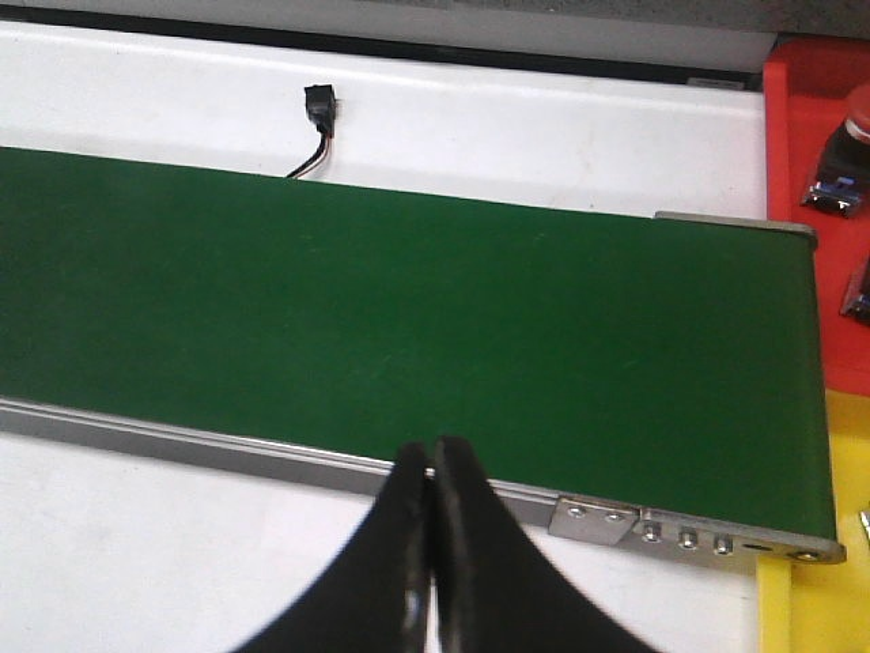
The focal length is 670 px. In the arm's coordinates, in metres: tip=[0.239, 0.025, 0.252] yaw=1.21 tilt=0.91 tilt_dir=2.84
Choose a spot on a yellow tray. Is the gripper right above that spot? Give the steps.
Yellow tray: pixel (813, 608)
Where the gripper would land: (483, 624)
Offset right in the picture ~ 0.152 m
Offset up in the picture ~ 0.011 m
Picture right, in the arm's axes = (cos(yaw), sin(yaw)) = (cos(1.21), sin(1.21)) = (0.353, 0.936)
Picture up, in the arm's axes = (-sin(yaw), cos(yaw)) = (-0.936, 0.353)
Move = offset right * picture right + offset up * picture up = 0.152 * (0.353, 0.936) + 0.011 * (-0.936, 0.353) = (0.043, 0.146) m
Goal = tip + move = (0.239, 0.025) + (0.043, 0.146) = (0.282, 0.171) m
Length of the move = sqrt(0.043**2 + 0.146**2) = 0.152 m
Lined up (within 0.02 m)? 0.152 >= 0.02, so no
